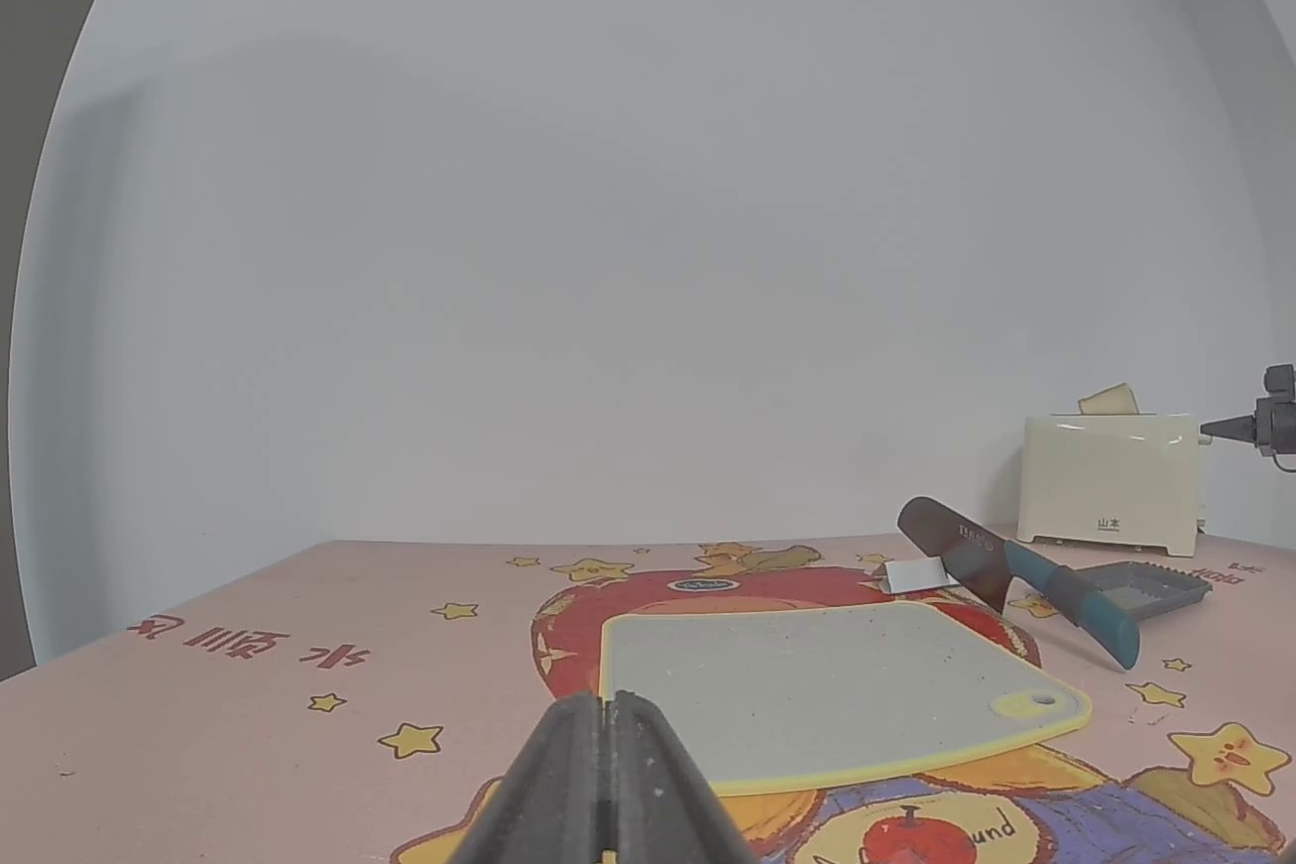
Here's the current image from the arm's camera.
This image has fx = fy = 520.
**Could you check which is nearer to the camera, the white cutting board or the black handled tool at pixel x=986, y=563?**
The white cutting board

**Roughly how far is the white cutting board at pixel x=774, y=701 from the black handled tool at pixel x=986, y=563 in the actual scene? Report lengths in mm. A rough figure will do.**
233 mm

